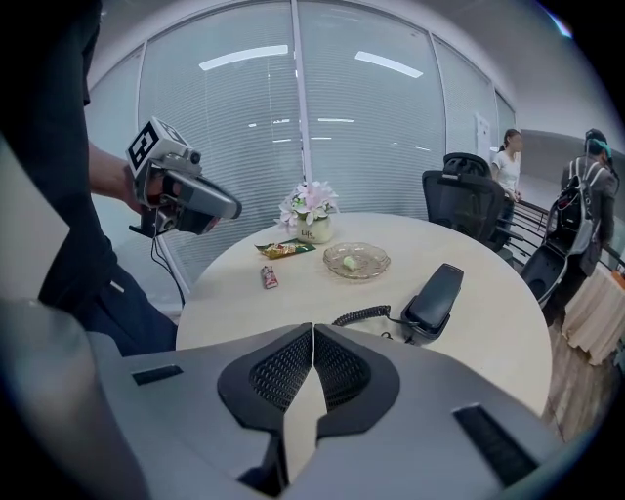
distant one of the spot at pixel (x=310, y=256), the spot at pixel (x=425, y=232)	spot at pixel (x=425, y=232)
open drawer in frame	no
